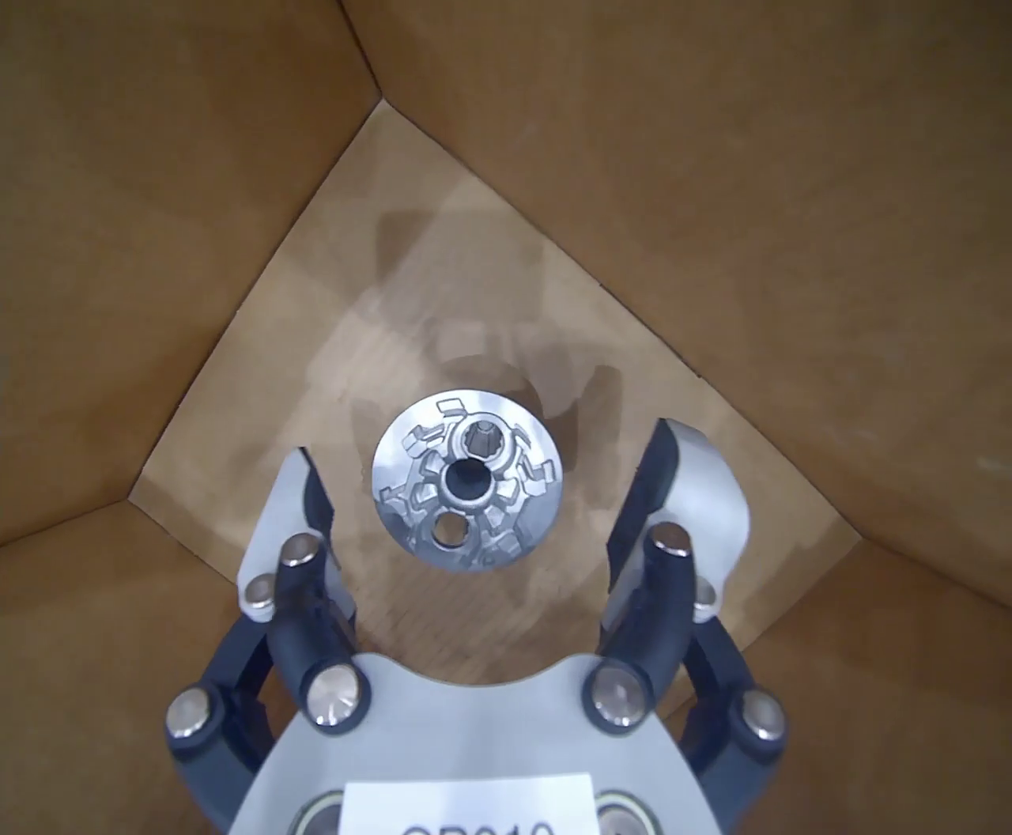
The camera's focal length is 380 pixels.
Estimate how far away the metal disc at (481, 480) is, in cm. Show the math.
Physical span ≈ 6.0 cm
Opposite edges: (372, 480), (561, 480)
Span in pixels = 561 − 372 = 189 px
Distance from the camera = focal length × physical span / span in pixels = 380 × 6.0 / 189 = 12.1 cm
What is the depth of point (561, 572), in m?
0.18
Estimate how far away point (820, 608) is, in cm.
16.4
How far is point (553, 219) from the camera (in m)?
0.14
